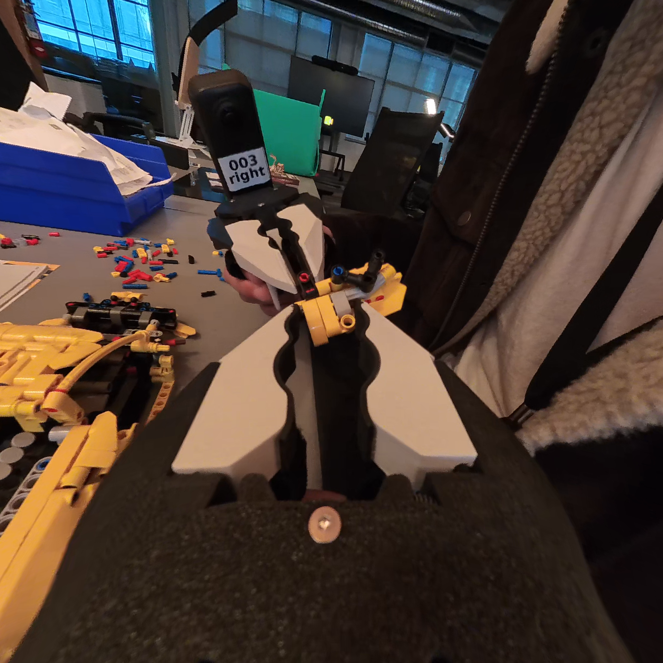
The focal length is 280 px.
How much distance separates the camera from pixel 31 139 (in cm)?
38.5

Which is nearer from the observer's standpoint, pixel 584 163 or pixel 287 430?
pixel 287 430

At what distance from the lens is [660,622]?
0.113 metres

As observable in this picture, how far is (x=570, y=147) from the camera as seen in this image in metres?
0.161

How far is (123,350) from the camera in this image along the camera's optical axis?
0.193 metres

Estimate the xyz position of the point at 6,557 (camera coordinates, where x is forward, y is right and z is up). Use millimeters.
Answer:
(100, -117, -81)

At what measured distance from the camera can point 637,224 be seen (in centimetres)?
14.0

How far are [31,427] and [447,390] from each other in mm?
197

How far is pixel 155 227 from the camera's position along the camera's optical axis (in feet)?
1.554

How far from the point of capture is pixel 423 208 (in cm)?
360.4

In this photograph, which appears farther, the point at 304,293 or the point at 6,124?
the point at 6,124

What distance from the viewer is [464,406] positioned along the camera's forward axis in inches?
3.07

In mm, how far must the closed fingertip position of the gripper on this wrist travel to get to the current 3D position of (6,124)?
620

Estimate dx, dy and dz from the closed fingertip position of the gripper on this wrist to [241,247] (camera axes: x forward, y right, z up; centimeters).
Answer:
(2.8, -5.9, 4.0)

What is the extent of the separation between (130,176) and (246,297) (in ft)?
1.333

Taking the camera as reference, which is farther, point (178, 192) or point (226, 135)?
point (178, 192)

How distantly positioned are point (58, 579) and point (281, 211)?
220 millimetres

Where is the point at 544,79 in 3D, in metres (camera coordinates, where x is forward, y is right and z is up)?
(0.170, 0.130, 0.154)

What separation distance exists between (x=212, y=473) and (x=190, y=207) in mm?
668

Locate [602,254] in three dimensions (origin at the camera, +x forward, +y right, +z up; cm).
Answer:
(16.3, 15.9, 4.5)

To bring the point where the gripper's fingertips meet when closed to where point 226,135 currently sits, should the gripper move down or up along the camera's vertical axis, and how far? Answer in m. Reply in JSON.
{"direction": "up", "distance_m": 0.137}

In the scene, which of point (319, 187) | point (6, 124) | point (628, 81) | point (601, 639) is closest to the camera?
point (601, 639)

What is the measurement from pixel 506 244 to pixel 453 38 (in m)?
7.144

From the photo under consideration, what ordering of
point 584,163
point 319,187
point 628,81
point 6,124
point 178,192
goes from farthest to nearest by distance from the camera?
point 319,187 > point 178,192 > point 6,124 > point 584,163 > point 628,81

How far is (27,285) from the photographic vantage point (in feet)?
0.952

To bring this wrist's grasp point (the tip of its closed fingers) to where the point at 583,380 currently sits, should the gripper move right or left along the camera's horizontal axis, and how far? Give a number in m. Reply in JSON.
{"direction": "right", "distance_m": 0.133}

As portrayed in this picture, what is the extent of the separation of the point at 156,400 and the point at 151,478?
0.172 metres
